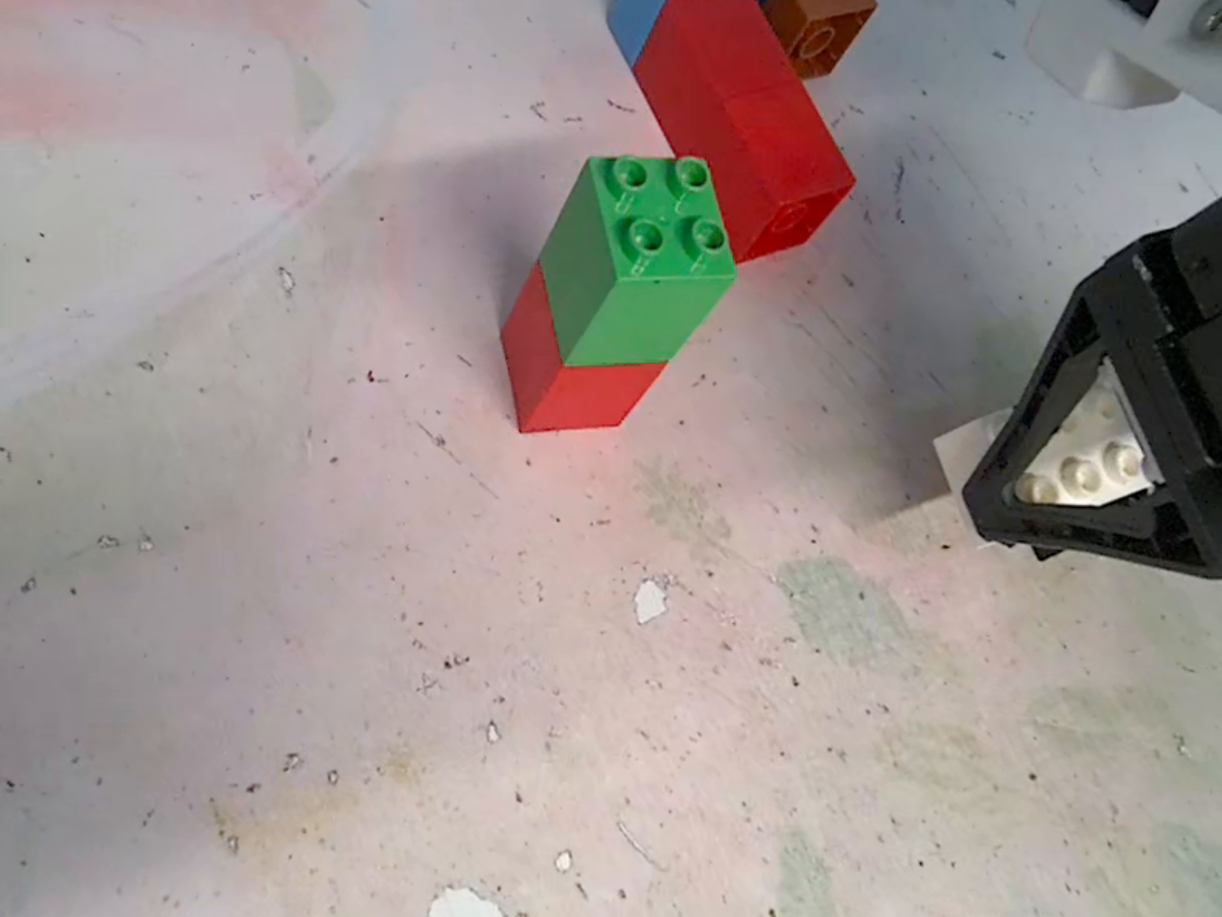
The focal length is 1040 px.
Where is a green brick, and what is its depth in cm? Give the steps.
Pixel: (641, 270)
Edge pixels: (630, 159), (645, 363)
Apparent size = sqrt((645 - 630)^2 + (363 - 159)^2) = 205 px
Actual size ≈ 4.9 cm
Depth = focal length * actual size / apparent size = 1040 * 4.9 / 205 = 24.9 cm
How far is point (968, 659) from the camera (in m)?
0.321
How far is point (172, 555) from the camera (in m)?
0.268
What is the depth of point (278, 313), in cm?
29.7
